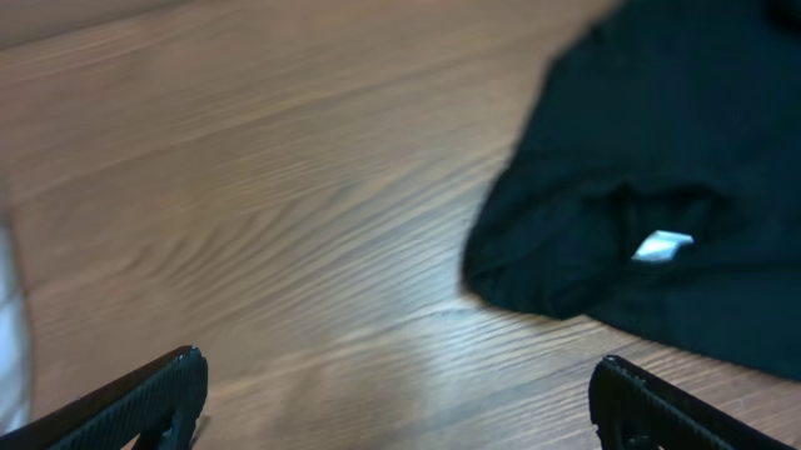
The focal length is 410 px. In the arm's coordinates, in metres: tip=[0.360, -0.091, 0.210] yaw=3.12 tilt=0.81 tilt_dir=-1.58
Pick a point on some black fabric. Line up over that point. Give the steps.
Black fabric: at (660, 145)
Where the gripper would land: (404, 373)
Offset right in the image ~ 0.221 m
Offset up in the image ~ 0.187 m
Image right, in the arm's axes = (cos(yaw), sin(yaw)) = (cos(3.12), sin(3.12)) = (-1.000, 0.022)
Image up, in the arm's axes = (-sin(yaw), cos(yaw)) = (-0.022, -1.000)
Move = offset right * image right + offset up * image up = 0.221 * (-1.000, 0.022) + 0.187 * (-0.022, -1.000) = (-0.225, -0.182) m
New position = tip + move = (0.360, -0.091) + (-0.225, -0.182) = (0.135, -0.273) m
Length of the move = sqrt((-0.225)**2 + (-0.182)**2) = 0.289 m
Lined up to begin with (within 0.02 m)? 0.289 >= 0.02, so no
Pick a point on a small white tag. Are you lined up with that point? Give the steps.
Small white tag: at (663, 243)
Where the gripper would land: (404, 373)
Offset right in the image ~ 0.201 m
Offset up in the image ~ 0.095 m
Image right, in the arm's axes = (cos(yaw), sin(yaw)) = (cos(3.12), sin(3.12)) = (-1.000, 0.022)
Image up, in the arm's axes = (-sin(yaw), cos(yaw)) = (-0.022, -1.000)
Move = offset right * image right + offset up * image up = 0.201 * (-1.000, 0.022) + 0.095 * (-0.022, -1.000) = (-0.203, -0.091) m
New position = tip + move = (0.360, -0.091) + (-0.203, -0.091) = (0.157, -0.182) m
Length of the move = sqrt((-0.203)**2 + (-0.091)**2) = 0.222 m
Lined up (within 0.02 m)? 0.222 >= 0.02, so no
